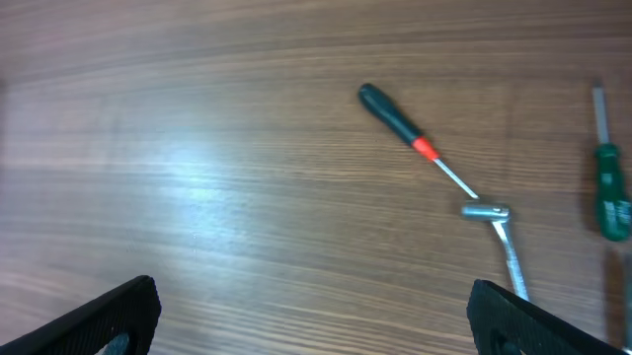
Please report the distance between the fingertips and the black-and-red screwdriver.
23.6 cm.
